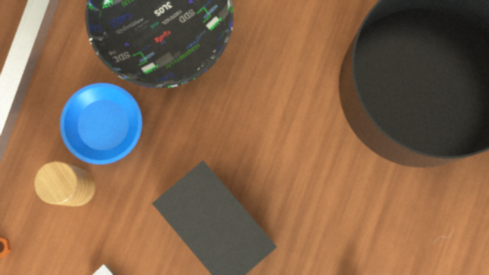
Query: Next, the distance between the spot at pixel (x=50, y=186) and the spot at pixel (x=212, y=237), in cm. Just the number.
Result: 10.6
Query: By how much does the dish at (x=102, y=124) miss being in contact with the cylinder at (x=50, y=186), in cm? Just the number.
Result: 0.6
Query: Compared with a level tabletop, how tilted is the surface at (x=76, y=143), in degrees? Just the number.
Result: 41
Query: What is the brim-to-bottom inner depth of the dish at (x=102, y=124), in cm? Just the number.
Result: 0.7
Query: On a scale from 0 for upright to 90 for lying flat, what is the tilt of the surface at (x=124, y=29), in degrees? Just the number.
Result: 62
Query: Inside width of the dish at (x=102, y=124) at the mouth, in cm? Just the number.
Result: 5.1
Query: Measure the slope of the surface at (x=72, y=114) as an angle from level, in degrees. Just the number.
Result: 40
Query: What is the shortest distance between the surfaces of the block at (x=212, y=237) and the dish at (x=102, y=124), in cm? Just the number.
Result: 4.2
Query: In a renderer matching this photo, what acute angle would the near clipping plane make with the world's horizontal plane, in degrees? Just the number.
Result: 7
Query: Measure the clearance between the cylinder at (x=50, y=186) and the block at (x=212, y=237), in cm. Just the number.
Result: 4.8
